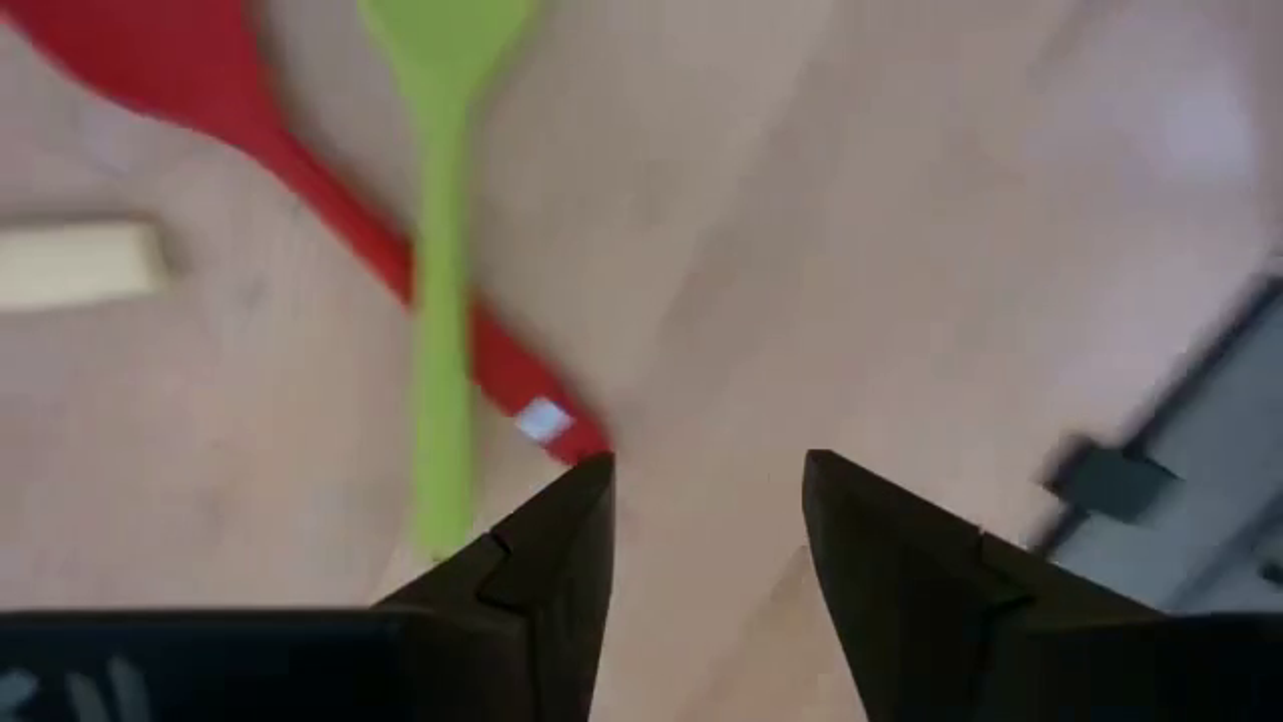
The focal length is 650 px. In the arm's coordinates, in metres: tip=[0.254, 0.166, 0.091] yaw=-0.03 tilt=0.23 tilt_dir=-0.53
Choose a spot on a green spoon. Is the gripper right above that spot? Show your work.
Green spoon: pixel (446, 239)
Where the gripper would land: (615, 282)
Gap right in the picture ≈ -0.047 m
Gap up in the picture ≈ 0.019 m
Picture right, in the arm's axes = (cos(yaw), sin(yaw)) = (cos(-0.03), sin(-0.03)) = (1.000, -0.030)
Picture up, in the arm's axes = (-sin(yaw), cos(yaw)) = (0.030, 1.000)
Move = gap right × picture right + gap up × picture up = -0.047 × (1.000, -0.030) + 0.019 × (0.030, 1.000) = (-0.046, 0.020) m
New position = tip + move = (0.254, 0.166) + (-0.046, 0.020) = (0.208, 0.186) m
Length of the move = √((-0.046)² + 0.020²) = 0.050 m
Lined up (within 0.02 m)? 0.050 ≥ 0.02, so no
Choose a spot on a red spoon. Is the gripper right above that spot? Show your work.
Red spoon: pixel (315, 183)
Where the gripper would land: (615, 282)
Gap right in the picture ≈ -0.078 m
Gap up in the picture ≈ 0.033 m
Picture right, in the arm's axes = (cos(yaw), sin(yaw)) = (cos(-0.03), sin(-0.03)) = (1.000, -0.030)
Picture up, in the arm's axes = (-sin(yaw), cos(yaw)) = (0.030, 1.000)
Move = gap right × picture right + gap up × picture up = -0.078 × (1.000, -0.030) + 0.033 × (0.030, 1.000) = (-0.077, 0.035) m
New position = tip + move = (0.254, 0.166) + (-0.077, 0.035) = (0.177, 0.201) m
Length of the move = √((-0.077)² + 0.035²) = 0.085 m
Lined up (within 0.02 m)? 0.085 ≥ 0.02, so no
